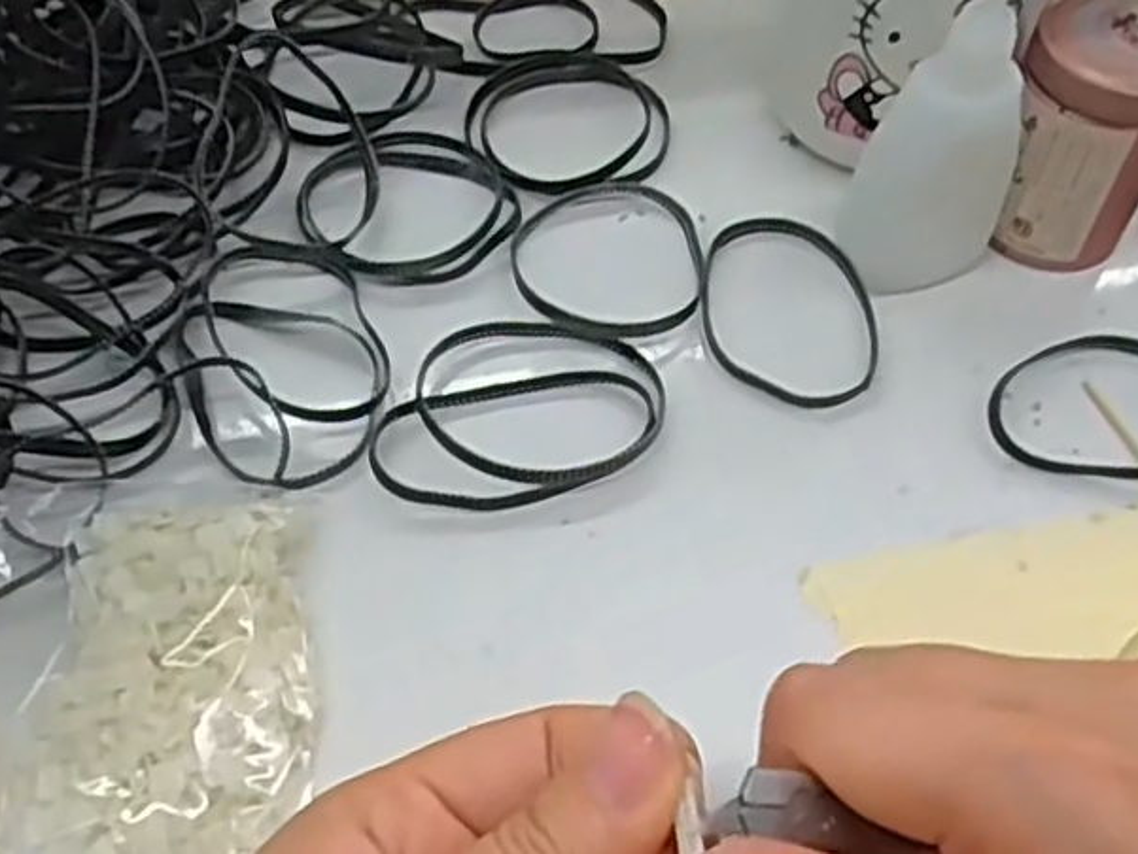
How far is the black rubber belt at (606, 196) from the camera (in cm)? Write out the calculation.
Endpoints: (509, 259), (703, 259)
Actual size ≈ 5.6 cm
Apparent size = 703 − 509 = 194 px
Focal length ≈ 1170 px
Distance from the camera = focal length × actual size / apparent size = 1170 × 5.6 / 194 = 33.8 cm
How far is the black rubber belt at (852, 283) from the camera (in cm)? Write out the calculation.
Endpoints: (790, 218), (791, 405)
Actual size ≈ 5.3 cm
Apparent size = √((791 − 790)² + (405 − 218)²) = 187 px
Distance from the camera = focal length × actual size / apparent size = 1170 × 5.3 / 187 = 33.2 cm
